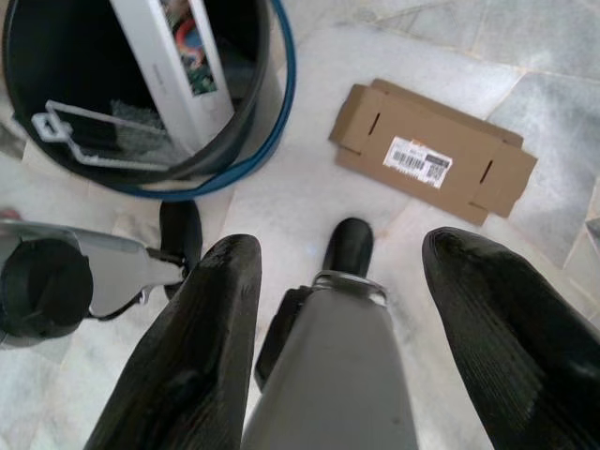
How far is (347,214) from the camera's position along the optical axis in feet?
1.996

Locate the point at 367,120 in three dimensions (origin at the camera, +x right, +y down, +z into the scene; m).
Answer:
(0.104, -0.152, 0.578)

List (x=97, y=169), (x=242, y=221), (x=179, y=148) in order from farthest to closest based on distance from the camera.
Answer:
(x=242, y=221)
(x=179, y=148)
(x=97, y=169)

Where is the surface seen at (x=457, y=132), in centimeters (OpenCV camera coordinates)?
(23.4, -13.1, 56.4)

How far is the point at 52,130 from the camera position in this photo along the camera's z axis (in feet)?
1.253

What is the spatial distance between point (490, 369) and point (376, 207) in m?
0.539

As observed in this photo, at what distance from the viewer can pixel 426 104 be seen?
56.8 centimetres

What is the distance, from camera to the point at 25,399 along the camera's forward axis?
72.4cm

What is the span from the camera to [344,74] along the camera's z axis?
0.589m

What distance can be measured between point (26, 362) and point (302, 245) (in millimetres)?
574

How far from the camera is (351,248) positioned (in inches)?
22.42

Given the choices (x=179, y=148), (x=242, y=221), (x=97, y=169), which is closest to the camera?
(x=97, y=169)

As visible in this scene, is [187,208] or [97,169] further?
[187,208]

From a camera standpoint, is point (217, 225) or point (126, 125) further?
point (217, 225)

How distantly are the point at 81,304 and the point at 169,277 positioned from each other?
191 millimetres

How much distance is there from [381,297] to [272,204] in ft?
1.258

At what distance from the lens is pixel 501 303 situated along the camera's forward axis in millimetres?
65

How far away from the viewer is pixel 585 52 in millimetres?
565

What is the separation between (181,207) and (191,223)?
0.030m

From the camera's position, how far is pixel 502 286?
6.6cm

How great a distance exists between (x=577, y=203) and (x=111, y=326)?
0.798 m

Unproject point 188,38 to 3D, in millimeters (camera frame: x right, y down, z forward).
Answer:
(-131, -214, 446)
